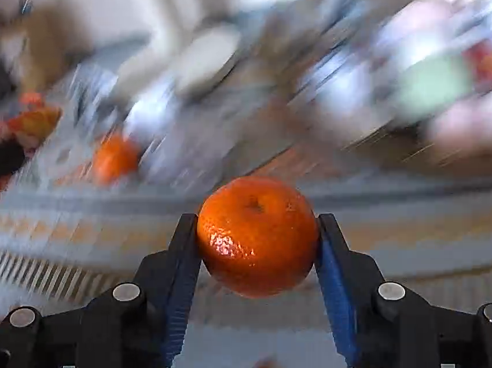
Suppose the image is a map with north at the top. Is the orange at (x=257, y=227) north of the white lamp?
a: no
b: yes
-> a
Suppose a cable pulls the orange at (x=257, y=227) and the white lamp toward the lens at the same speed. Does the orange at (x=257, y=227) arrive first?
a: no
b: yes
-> b
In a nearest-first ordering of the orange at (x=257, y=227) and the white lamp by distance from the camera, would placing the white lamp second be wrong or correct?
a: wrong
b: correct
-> b
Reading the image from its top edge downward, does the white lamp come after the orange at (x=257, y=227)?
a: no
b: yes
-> a
